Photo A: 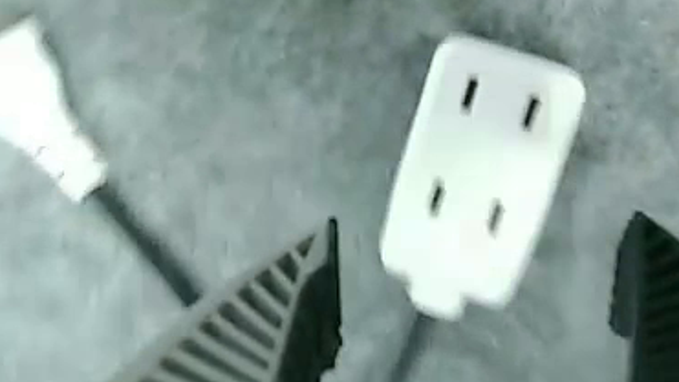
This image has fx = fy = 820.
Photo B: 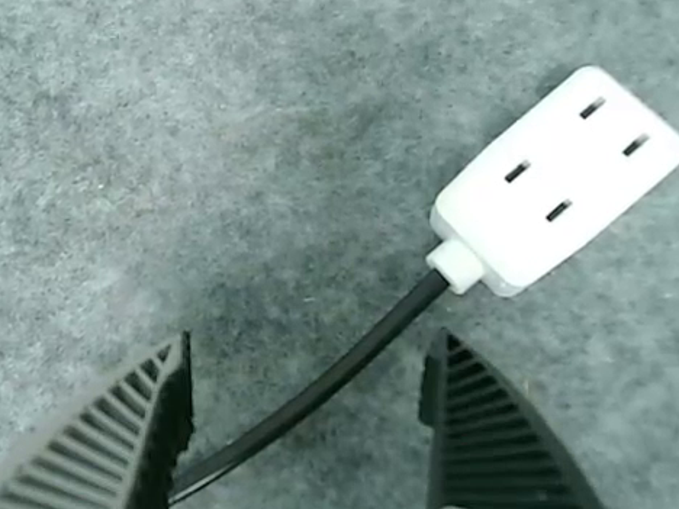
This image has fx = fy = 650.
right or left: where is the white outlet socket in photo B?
right
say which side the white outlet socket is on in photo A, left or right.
right
